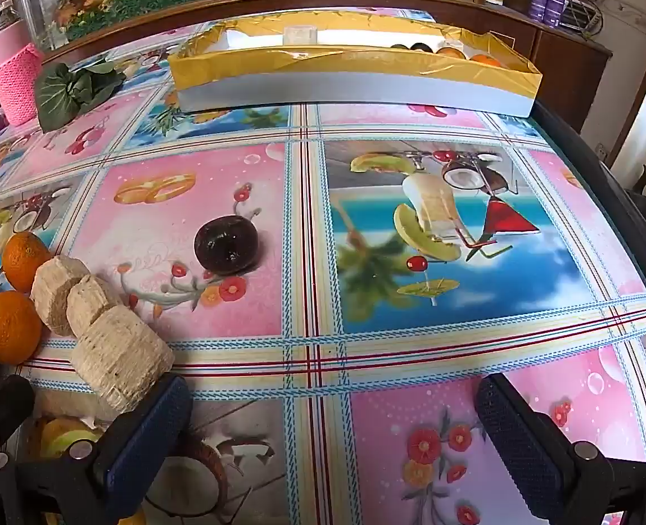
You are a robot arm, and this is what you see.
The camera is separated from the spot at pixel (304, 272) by 14.4 centimeters.
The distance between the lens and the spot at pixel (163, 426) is 8.5 centimeters.
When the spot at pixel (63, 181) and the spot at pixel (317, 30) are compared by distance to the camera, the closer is the spot at pixel (63, 181).
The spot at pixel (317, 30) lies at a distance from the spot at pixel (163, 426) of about 39.5 centimeters.
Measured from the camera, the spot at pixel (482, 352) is 11.8 centimeters away.
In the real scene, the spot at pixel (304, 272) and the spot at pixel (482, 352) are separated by 7.9 centimeters, point to point.
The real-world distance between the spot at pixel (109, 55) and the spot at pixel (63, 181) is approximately 34.6 centimeters.
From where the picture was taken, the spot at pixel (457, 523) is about 8.0 centimeters away.
